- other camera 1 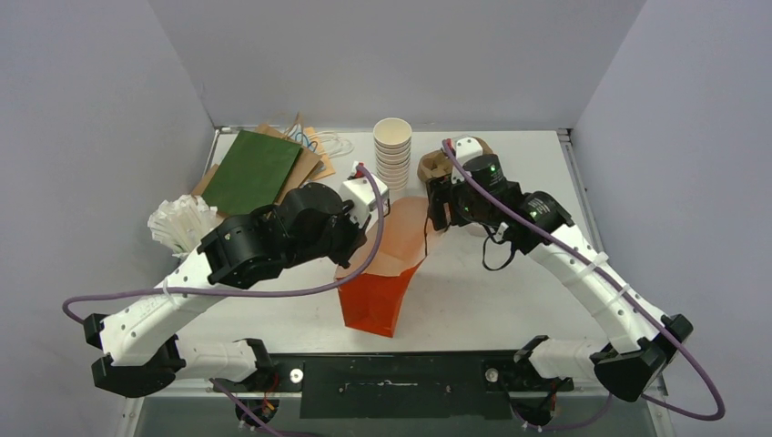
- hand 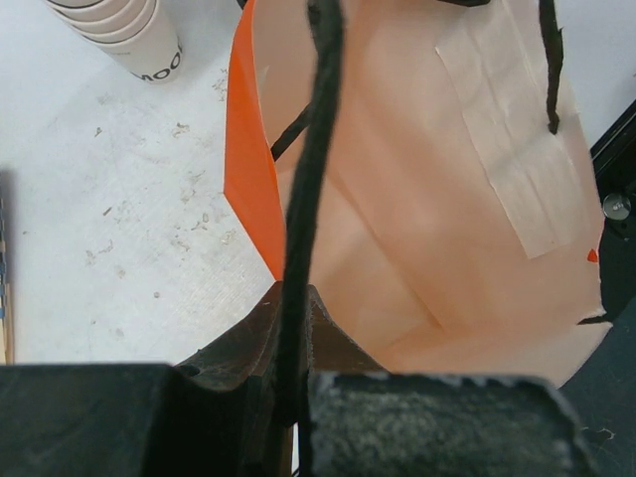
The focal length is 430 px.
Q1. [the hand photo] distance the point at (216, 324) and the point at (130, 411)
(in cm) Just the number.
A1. 45.3

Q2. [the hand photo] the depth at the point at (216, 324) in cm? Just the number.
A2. 46.6

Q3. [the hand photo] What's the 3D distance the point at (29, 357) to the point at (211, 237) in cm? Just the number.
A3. 24.2

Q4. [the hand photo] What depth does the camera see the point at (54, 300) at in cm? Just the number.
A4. 47.0

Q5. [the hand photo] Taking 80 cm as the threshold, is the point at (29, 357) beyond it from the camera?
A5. no

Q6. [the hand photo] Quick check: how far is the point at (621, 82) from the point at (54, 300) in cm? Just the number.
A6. 67.8

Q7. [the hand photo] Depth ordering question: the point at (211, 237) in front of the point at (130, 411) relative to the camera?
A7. no

